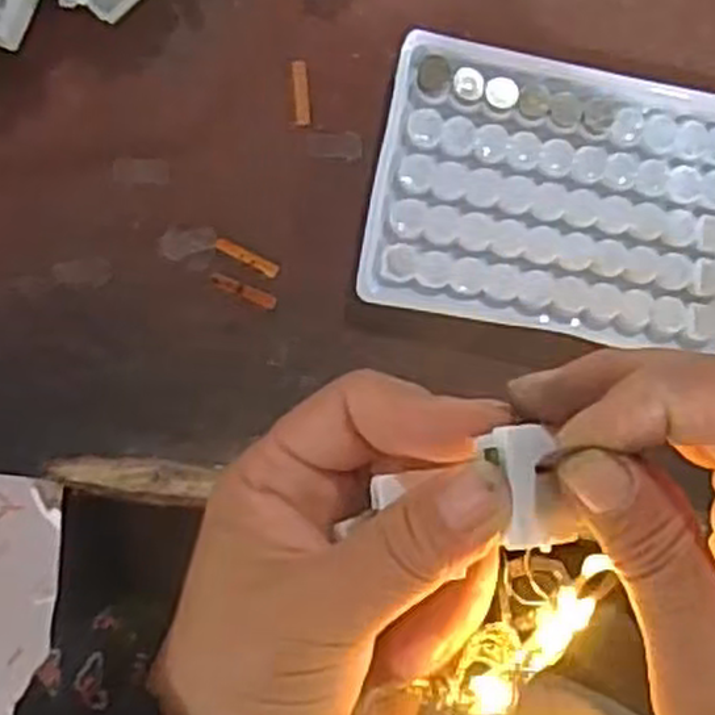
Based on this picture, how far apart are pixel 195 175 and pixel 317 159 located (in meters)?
0.041

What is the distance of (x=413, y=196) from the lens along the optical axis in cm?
32.0

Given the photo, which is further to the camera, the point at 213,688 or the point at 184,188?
the point at 184,188

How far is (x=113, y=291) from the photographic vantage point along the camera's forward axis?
31.6cm

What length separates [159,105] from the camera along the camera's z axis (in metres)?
0.325

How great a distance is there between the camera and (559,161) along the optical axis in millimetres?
323

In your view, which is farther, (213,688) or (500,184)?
(500,184)

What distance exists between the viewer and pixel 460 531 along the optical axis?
8.15 inches

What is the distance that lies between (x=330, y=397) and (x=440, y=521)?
1.88 inches

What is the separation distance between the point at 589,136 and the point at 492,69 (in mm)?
41

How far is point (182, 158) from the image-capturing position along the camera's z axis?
1.061 feet

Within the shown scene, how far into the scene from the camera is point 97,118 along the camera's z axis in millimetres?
324

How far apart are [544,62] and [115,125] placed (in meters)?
0.146

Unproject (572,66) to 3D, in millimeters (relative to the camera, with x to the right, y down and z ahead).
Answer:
(75, -101, 325)

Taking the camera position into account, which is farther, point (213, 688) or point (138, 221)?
point (138, 221)

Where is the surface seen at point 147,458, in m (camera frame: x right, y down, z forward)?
(-0.065, 0.031, 0.311)

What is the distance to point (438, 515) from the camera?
21.0cm

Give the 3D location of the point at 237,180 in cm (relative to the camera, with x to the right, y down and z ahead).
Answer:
(-4.0, -5.9, 32.3)

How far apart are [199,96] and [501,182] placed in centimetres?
10.6

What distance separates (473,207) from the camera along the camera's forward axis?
32.2 centimetres

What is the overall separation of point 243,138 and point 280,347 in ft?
0.235
